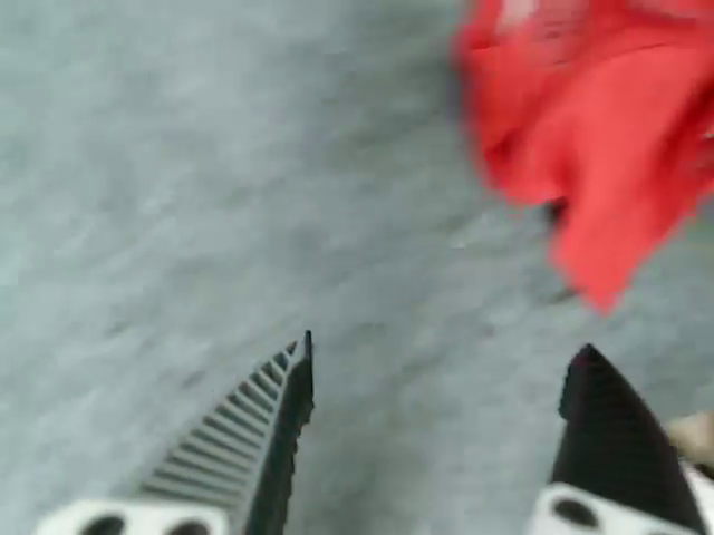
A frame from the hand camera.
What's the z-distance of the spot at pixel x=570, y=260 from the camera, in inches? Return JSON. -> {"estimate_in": 7.8}
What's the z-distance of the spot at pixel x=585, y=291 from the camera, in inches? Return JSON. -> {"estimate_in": 8.1}
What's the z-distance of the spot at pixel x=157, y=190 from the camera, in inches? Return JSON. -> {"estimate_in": 7.4}
